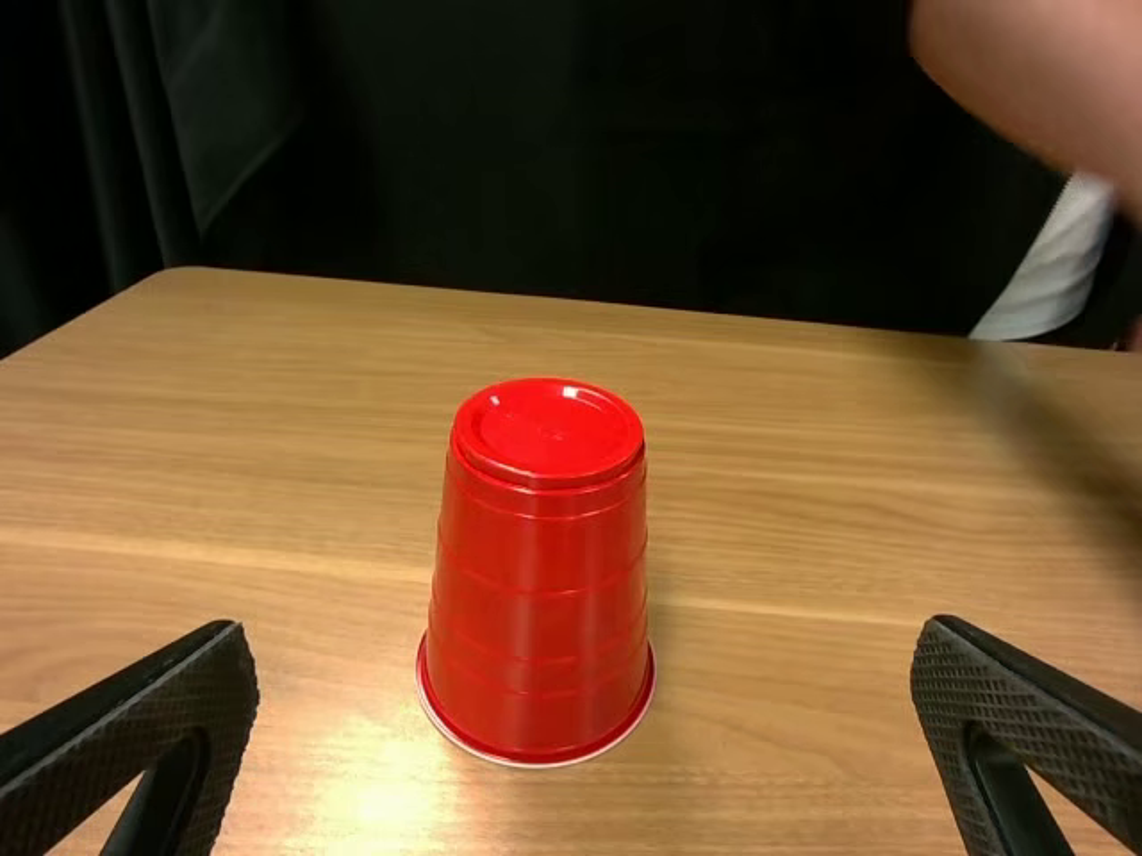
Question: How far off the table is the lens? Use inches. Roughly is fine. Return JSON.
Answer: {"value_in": 9}

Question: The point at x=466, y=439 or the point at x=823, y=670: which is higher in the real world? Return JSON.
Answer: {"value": "point at x=466, y=439"}

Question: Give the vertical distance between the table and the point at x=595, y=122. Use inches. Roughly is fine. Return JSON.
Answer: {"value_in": 6}

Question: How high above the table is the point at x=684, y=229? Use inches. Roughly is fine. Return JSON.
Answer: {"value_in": 2}

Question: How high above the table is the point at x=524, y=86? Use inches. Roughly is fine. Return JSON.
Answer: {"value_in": 6}

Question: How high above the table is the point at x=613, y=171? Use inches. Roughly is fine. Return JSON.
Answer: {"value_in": 4}

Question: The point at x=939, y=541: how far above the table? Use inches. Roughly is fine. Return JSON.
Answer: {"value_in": 0}

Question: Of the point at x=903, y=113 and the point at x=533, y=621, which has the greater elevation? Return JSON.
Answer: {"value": "point at x=903, y=113"}

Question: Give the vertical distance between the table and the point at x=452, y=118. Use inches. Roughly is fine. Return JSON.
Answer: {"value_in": 5}

